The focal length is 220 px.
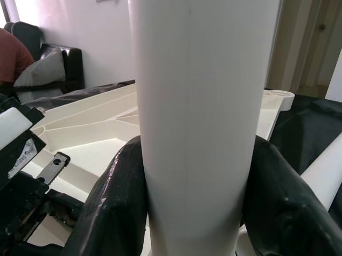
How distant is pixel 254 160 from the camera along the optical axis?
66 mm

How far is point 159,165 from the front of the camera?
0.200 feet

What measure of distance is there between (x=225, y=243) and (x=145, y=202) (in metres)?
0.031

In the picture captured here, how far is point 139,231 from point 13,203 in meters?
0.118

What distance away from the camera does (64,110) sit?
33.9 centimetres

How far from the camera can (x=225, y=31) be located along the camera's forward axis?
5.1cm

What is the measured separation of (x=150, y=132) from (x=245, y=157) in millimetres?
28

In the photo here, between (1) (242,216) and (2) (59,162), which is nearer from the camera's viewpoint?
(1) (242,216)

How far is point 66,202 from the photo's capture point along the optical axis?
0.159 metres

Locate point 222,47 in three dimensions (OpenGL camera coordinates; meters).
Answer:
(0.012, 0.019, -0.052)

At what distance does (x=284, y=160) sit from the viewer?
0.065 metres

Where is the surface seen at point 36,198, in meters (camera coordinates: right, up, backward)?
(-0.091, -0.050, -0.142)

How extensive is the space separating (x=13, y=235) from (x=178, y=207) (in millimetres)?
128

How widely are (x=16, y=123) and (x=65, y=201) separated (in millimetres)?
79

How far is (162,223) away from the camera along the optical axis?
0.069 meters

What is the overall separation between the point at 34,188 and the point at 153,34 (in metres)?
0.142

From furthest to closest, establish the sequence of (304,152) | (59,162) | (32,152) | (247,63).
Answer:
1. (304,152)
2. (59,162)
3. (32,152)
4. (247,63)

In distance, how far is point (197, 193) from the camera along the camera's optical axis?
60 millimetres

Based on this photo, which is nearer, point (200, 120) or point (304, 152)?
point (200, 120)

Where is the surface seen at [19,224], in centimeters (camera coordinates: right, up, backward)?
(-9.7, -6.4, -13.5)

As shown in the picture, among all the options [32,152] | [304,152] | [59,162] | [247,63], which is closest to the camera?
[247,63]

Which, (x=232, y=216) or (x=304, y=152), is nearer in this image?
(x=232, y=216)

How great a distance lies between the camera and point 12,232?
12.8 centimetres
